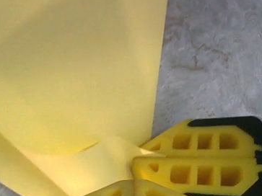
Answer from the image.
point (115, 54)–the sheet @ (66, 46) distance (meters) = 0.029
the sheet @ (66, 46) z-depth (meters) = 0.120
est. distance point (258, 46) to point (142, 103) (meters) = 0.185
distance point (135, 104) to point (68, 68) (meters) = 0.049
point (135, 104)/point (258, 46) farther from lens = point (258, 46)
